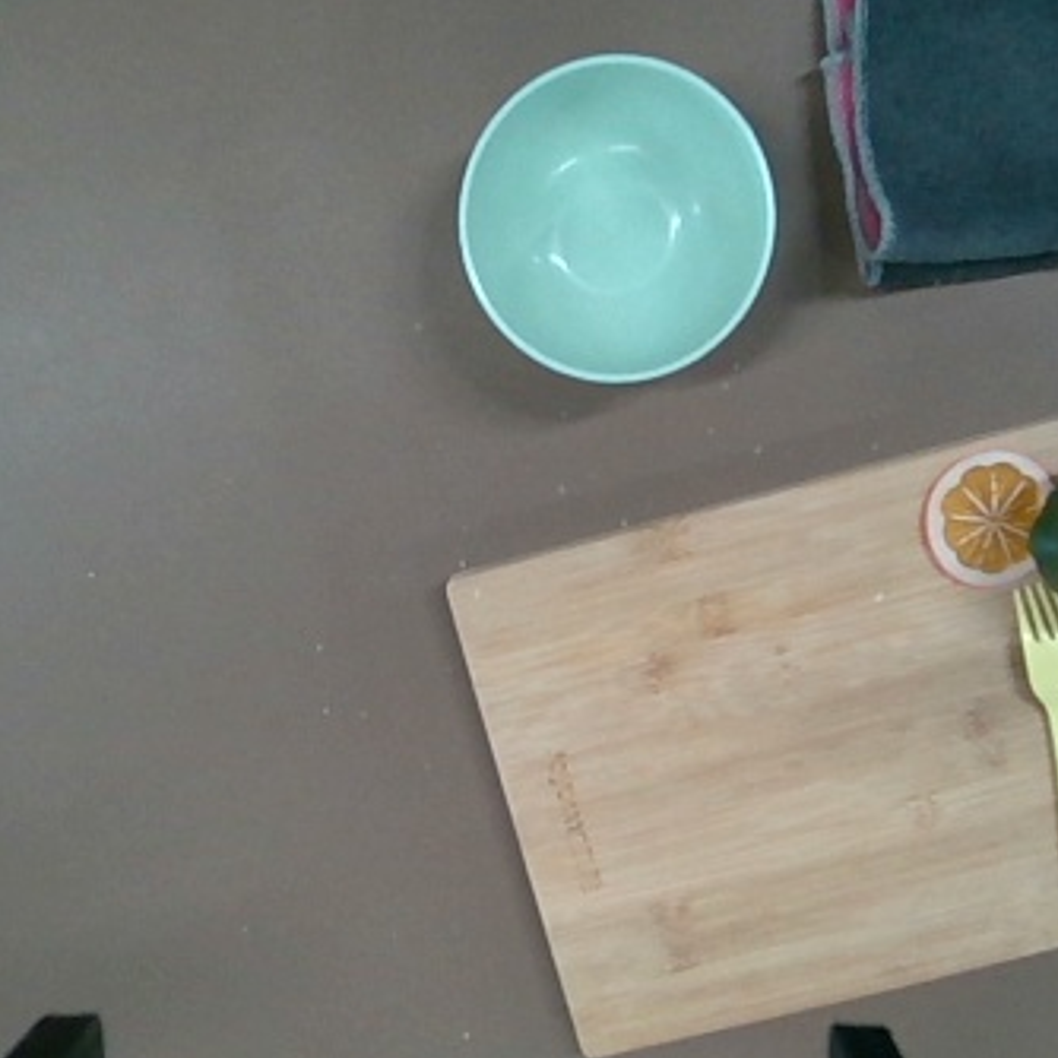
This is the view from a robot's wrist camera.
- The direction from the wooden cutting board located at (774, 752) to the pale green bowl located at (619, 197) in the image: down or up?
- Up
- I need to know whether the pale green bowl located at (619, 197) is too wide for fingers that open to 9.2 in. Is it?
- No
